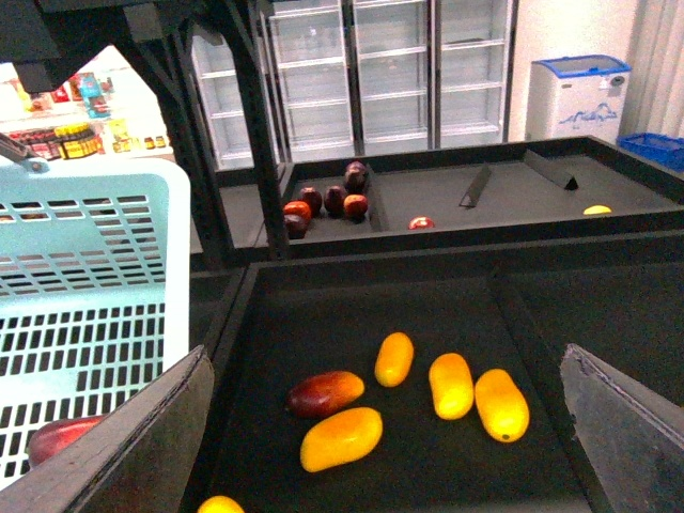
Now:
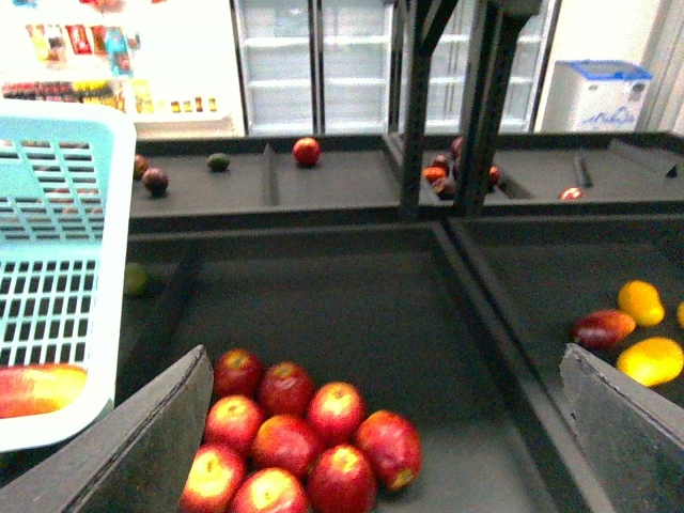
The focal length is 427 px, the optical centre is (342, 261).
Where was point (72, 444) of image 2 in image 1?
on the gripper
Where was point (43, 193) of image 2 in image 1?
[105, 246]
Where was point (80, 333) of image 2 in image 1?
[146, 378]
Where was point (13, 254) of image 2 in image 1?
[81, 303]
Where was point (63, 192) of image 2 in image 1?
[124, 243]
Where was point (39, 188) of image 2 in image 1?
[101, 241]
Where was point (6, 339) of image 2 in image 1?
[80, 387]
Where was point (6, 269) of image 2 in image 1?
[75, 317]
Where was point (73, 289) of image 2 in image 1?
[137, 334]
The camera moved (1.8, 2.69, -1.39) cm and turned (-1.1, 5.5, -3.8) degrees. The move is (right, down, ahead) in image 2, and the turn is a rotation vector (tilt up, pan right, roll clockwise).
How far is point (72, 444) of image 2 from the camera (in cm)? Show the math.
In image 1: it moves with the camera, so can't triangulate
Depth ≈ 6.9 cm
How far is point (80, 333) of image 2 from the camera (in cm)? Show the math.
In image 1: (146, 378)
Lens distortion: small
Without the rotation = (146, 378) rotated by (1.1, -5.5, 3.8) degrees = (87, 360)
Disparity in y = 360 − 333 = 27 px
Pixels from centre = 360 − 261 = 99 px
Depth = (focal length × move down − pixels from centre × move ahead) / disparity = (427 × 2.69 − 99 × (-1.39)) / 27 = (1148.63 − (-137.61)) / 27 = 1286.24 / 27 = 47.6 cm
